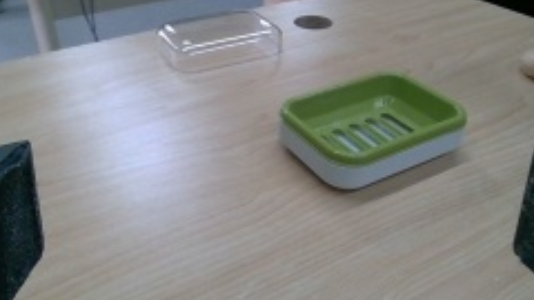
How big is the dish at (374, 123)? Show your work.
Real span ≈ 13.4 cm
Edge pixels: (293, 152), (457, 104)
Span in the image = sqrt((457 - 293)^2 + (152 - 104)^2) = 171 px
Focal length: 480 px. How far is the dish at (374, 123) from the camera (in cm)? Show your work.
Distance = focal length * real span / span in the image = 480 * 13.4 / 171 = 37.6 cm
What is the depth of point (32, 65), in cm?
54.4
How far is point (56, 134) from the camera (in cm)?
43.0
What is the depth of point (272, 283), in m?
0.290
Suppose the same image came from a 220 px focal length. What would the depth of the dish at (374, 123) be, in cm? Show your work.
Distance = focal length * real span / span in the image = 220 * 13.4 / 171 = 17.2 cm
